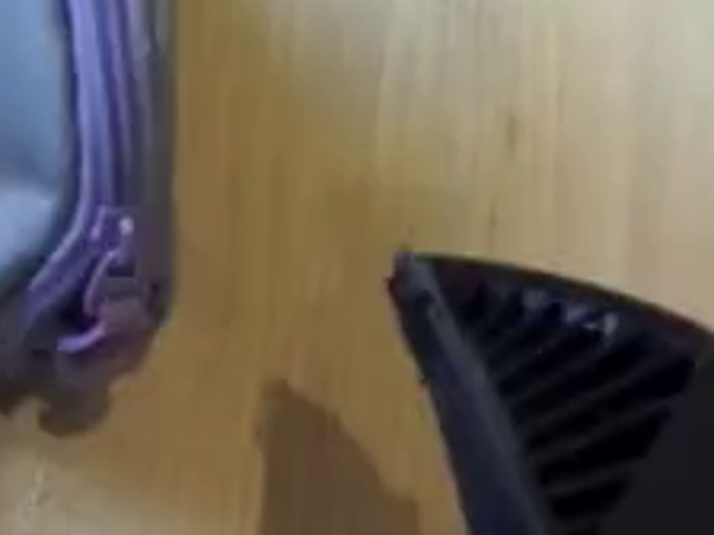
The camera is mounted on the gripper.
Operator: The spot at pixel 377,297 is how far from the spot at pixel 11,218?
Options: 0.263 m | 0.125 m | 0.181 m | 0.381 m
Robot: 0.125 m
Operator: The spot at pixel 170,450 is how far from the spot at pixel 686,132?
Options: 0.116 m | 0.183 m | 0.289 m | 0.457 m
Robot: 0.183 m
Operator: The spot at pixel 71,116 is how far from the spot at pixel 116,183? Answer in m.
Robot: 0.015 m
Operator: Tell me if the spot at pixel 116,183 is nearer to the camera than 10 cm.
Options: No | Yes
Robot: No
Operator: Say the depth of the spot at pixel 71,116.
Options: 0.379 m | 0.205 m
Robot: 0.205 m
